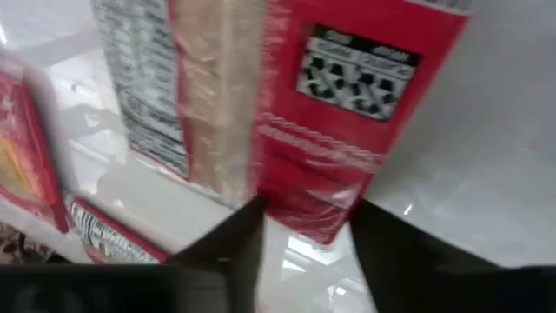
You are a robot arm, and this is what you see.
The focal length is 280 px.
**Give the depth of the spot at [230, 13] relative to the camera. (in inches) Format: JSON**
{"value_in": 3.0}

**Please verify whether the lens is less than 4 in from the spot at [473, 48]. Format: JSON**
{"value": true}

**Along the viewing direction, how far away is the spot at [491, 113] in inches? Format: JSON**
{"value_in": 2.7}

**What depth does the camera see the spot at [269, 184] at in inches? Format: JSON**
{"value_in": 3.8}

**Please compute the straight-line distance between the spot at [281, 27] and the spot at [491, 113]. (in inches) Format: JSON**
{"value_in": 2.2}

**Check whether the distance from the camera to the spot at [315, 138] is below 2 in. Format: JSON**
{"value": false}

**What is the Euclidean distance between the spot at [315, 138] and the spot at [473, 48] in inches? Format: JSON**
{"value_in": 1.7}

